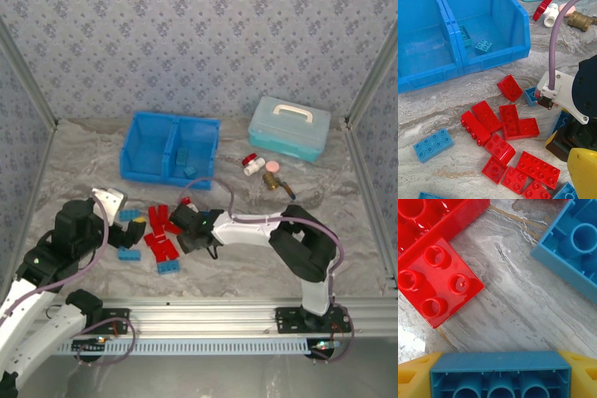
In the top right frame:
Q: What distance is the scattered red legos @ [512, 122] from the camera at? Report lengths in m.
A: The camera is 0.323m from the scattered red legos @ [512, 122].
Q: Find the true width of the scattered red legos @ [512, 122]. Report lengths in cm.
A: About 3.2cm across.
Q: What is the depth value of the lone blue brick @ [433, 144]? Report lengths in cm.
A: Looks like 30.8cm.
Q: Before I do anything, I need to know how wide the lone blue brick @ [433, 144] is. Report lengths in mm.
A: 35mm, roughly.
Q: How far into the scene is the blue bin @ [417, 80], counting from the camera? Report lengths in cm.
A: Roughly 35.0cm.
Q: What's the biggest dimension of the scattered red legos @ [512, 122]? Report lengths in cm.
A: Maybe 6.5cm.
